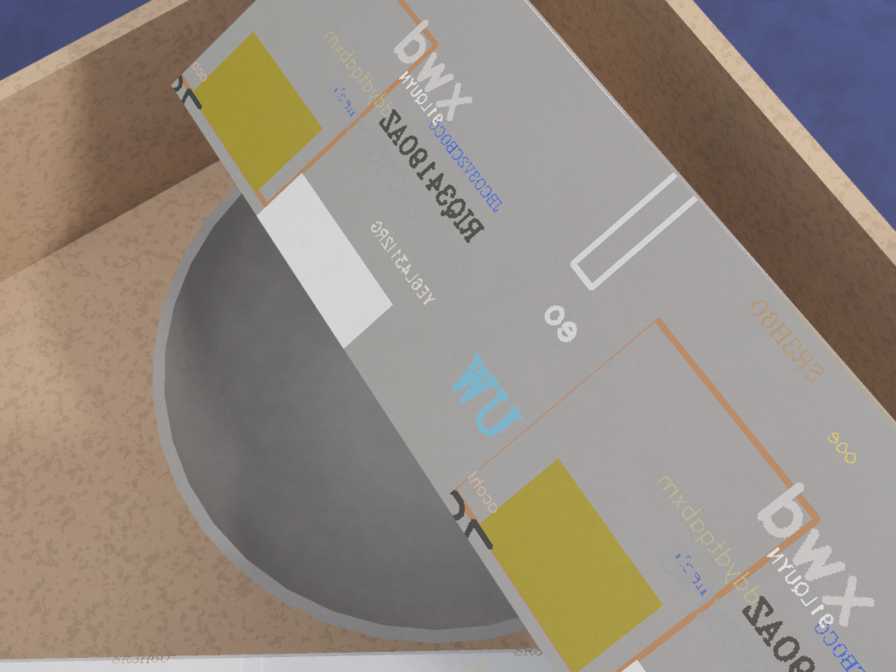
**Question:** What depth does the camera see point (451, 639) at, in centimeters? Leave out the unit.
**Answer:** 29.7

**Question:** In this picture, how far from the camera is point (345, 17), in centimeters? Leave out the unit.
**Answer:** 26.6

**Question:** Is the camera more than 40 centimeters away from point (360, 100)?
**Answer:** No

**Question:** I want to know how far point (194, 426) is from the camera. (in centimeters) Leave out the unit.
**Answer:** 33.4

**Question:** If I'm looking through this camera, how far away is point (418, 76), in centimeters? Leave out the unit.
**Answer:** 25.5

